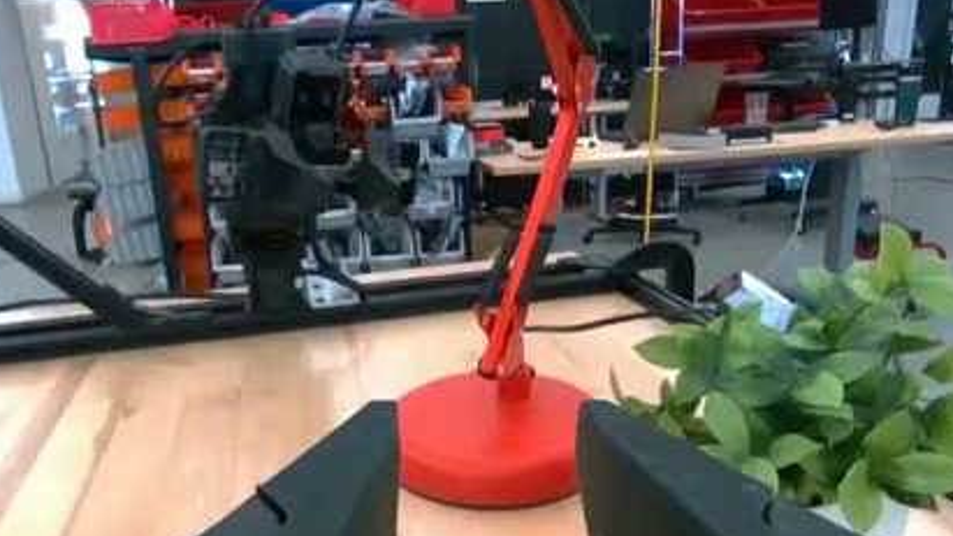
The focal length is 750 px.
**Question:** Are my finger tips less than 6 inches off from the plant @ [833, 404]? Return JSON.
**Answer:** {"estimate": false}

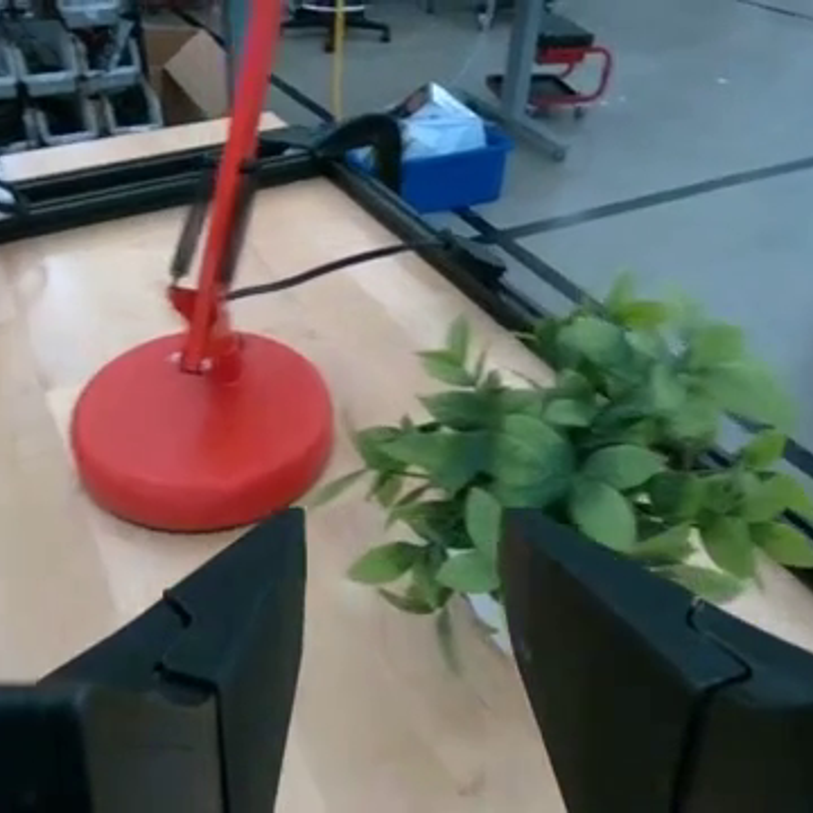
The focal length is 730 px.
**Question:** Are my finger tips less than 4.6 inches off from the plant @ [583, 443]? Return JSON.
**Answer:** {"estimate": false}

